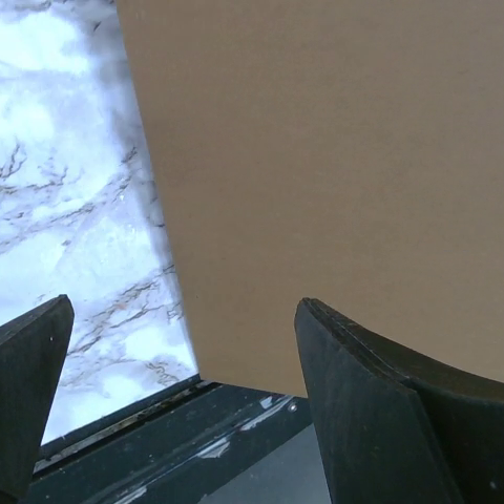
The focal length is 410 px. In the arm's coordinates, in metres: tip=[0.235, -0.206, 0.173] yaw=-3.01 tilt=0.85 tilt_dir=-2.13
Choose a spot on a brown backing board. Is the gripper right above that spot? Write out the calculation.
Brown backing board: at (343, 144)
Spot straight below the gripper: (51, 235)
Error right in the picture ≈ 0.113 m
Error up in the picture ≈ 0.059 m
Picture right, in the arm's axes = (cos(yaw), sin(yaw)) = (cos(-3.01), sin(-3.01)) = (-0.991, -0.131)
Picture up, in the arm's axes = (-sin(yaw), cos(yaw)) = (0.131, -0.991)
Move = error right * picture right + error up * picture up = 0.113 * (-0.991, -0.131) + 0.059 * (0.131, -0.991) = (-0.104, -0.073) m
Target = tip + move = (0.235, -0.206) + (-0.104, -0.073) = (0.131, -0.279) m
Length of the move = sqrt((-0.104)^2 + (-0.073)^2) = 0.127 m
Lined up (within 0.02 m)? 0.127 >= 0.02, so no
